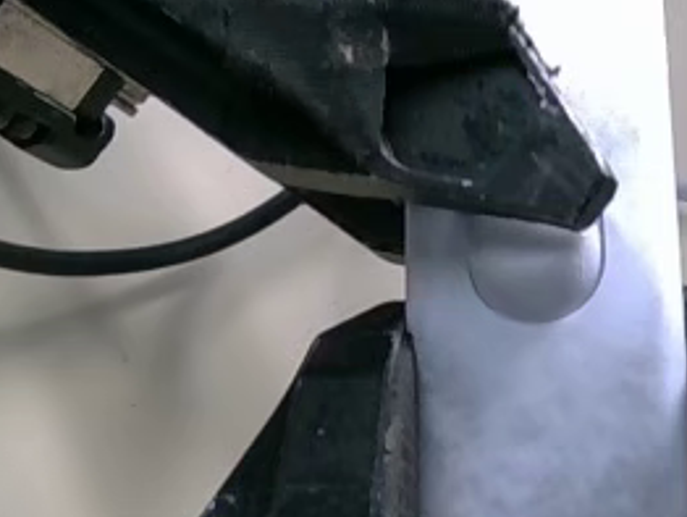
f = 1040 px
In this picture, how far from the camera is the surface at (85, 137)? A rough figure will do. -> 16 cm
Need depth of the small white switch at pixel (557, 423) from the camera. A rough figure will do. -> 9 cm
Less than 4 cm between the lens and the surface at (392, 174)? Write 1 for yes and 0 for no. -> 0
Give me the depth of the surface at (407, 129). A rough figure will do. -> 9 cm
